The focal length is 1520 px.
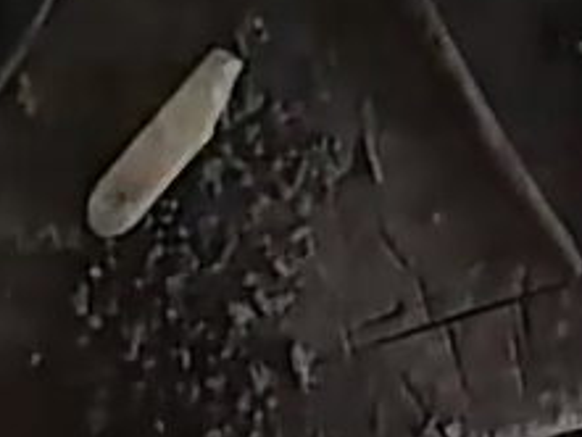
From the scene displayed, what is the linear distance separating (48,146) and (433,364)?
99mm

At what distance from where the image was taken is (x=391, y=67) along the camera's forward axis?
334 mm

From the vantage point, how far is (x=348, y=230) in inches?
13.34

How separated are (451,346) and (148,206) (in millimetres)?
74

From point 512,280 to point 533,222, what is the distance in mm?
14

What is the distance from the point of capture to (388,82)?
0.34 m

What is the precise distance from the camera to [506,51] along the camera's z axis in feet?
1.08

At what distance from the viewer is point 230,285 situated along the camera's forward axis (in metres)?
0.34

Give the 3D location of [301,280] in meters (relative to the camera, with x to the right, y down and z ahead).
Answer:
(0.002, 0.014, 0.340)

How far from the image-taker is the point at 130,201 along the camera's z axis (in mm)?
334

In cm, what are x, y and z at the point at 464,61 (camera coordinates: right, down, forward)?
(3.8, -3.4, 32.9)

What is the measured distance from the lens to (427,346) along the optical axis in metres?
0.34

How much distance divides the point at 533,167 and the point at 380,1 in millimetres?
49

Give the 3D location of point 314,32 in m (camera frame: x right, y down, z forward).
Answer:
(0.005, -0.041, 0.335)

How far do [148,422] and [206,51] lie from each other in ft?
0.28

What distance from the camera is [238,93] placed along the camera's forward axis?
1.105ft

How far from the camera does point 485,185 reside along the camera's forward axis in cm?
33.6

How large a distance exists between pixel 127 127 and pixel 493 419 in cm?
10.4
